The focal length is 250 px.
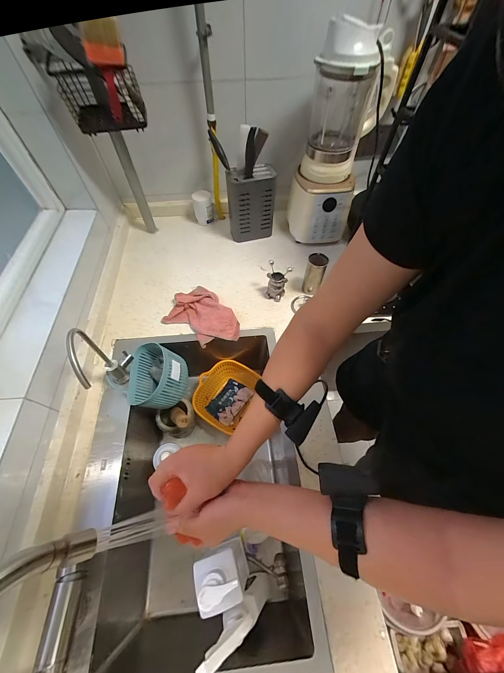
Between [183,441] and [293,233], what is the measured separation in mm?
806

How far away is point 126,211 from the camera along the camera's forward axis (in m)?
0.92

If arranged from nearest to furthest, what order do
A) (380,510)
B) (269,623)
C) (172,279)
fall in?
(380,510) < (269,623) < (172,279)

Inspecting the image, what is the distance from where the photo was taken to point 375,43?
1.877 feet

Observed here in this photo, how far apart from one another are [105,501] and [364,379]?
77.4cm

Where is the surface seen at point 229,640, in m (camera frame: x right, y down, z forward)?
(-0.033, 0.446, 0.369)

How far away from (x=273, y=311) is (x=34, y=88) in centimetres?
71.2

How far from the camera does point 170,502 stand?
1.179ft

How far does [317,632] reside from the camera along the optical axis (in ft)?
1.33

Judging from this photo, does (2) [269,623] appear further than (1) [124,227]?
No

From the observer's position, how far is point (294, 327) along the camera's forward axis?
1.262ft

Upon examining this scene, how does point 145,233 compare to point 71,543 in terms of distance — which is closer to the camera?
point 71,543

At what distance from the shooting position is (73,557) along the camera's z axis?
25.7 centimetres

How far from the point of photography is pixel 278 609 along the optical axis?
1.769ft

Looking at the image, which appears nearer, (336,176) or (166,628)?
(166,628)

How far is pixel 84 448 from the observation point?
554 mm

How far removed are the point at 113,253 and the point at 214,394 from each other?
0.55m

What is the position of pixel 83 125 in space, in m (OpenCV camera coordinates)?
(-0.388, -0.488, 0.580)

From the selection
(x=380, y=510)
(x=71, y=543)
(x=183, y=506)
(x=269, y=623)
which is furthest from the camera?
(x=269, y=623)

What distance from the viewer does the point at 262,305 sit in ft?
2.50

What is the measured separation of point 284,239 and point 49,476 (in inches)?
35.71

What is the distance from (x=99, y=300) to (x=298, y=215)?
69.4cm

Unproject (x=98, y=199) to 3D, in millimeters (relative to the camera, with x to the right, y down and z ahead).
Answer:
(-478, -424, 781)
